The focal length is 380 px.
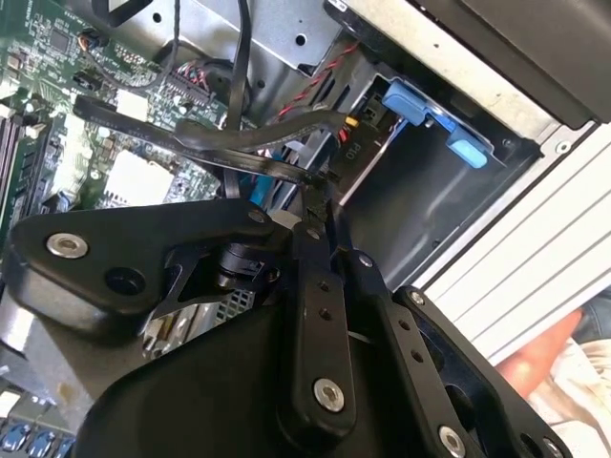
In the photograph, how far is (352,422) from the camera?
63 mm

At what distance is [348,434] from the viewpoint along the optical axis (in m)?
0.065

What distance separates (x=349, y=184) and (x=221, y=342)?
0.342 ft

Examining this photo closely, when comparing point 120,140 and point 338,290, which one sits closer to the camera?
point 338,290

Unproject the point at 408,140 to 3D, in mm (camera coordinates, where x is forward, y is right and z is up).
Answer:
(248, 68, 58)

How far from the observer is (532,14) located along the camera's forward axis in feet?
0.369

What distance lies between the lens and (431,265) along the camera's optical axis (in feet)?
0.557

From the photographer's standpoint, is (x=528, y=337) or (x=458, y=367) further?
(x=528, y=337)

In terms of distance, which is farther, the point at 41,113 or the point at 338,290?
the point at 41,113

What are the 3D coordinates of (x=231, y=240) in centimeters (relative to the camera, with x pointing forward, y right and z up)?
(9.9, -1.9, -0.3)

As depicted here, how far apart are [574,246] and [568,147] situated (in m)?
0.284

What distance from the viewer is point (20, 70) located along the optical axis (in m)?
0.266

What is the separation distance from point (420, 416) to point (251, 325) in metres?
0.037

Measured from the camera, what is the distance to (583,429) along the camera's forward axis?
0.527 metres

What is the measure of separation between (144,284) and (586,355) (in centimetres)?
73.5

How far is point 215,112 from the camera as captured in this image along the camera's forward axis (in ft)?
0.911

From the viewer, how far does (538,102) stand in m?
0.127
